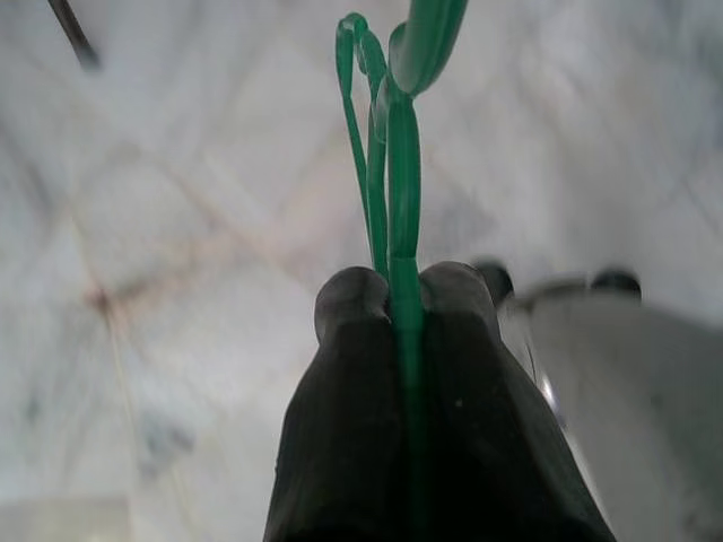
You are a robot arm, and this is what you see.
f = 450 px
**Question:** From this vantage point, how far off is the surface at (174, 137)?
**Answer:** 639mm

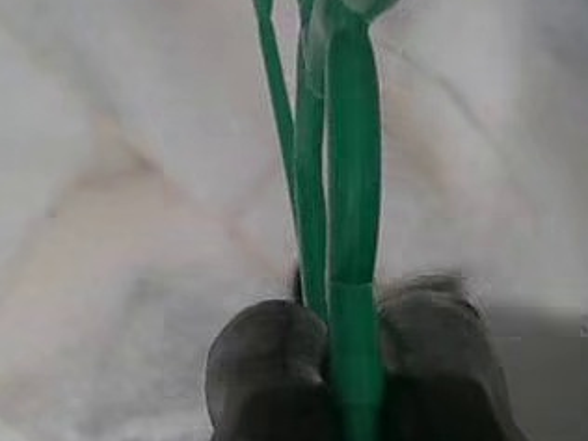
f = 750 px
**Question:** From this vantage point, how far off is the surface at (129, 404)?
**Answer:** 601mm

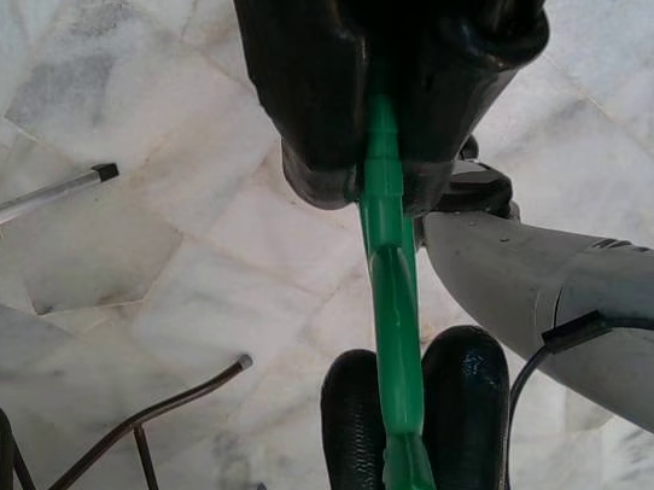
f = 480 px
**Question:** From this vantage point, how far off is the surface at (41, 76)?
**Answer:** 696mm

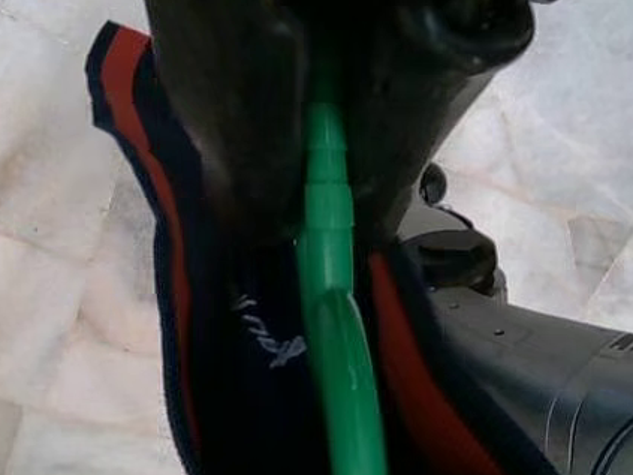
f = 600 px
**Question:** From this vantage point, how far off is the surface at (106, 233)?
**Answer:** 781mm

